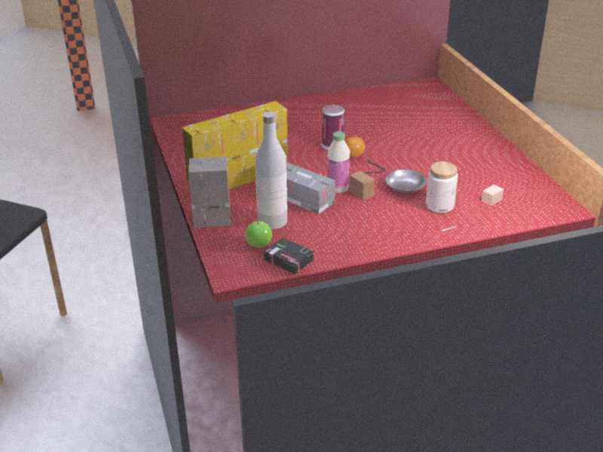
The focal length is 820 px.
Which has the larger distance to the camera, the jar @ (442, 187) or pixel (258, 51)?
Options: the jar @ (442, 187) | pixel (258, 51)

pixel (258, 51)

pixel (232, 418) or the block @ (492, 195) nearer to camera
Options: the block @ (492, 195) | pixel (232, 418)

the block @ (492, 195)

Where along the depth axis is the bottle @ (270, 177), counting from the camera?
Options: 9.7 feet | 3.0 feet | 4.4 feet | 6.6 feet

6.6 feet

distance the block @ (492, 195) and the jar @ (442, 187)
Options: 0.5 feet | 0.3 feet | 0.2 feet

0.5 feet

Give me the depth of pixel (136, 154).
Options: 5.9 feet | 12.5 feet

5.9 feet

Estimate how far from the lens pixel (86, 148) is.
Options: 14.0 feet | 7.6 feet

14.0 feet

